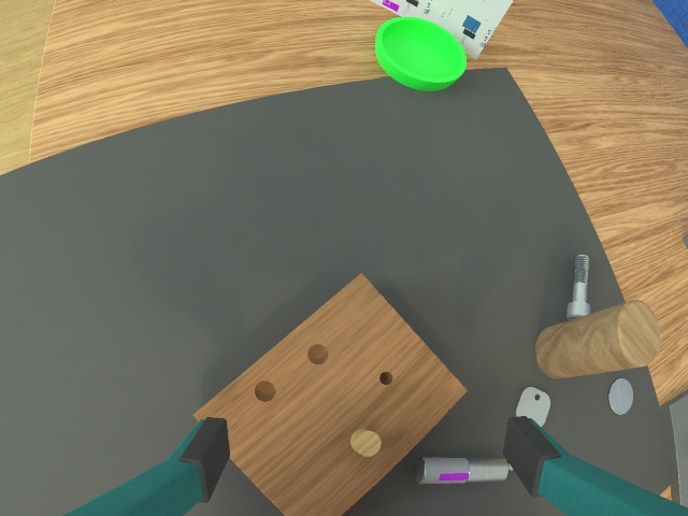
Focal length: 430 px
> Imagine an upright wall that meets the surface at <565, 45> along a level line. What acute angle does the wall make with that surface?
90°
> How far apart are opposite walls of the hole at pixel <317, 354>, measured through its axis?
0.4in
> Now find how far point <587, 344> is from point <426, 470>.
4.1in
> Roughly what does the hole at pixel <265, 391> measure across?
0.4in
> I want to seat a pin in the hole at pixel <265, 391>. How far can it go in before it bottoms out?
0.2in
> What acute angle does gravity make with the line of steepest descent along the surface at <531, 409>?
90°
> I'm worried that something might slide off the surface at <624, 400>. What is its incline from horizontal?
0°
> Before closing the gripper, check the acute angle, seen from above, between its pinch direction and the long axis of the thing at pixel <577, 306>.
75°
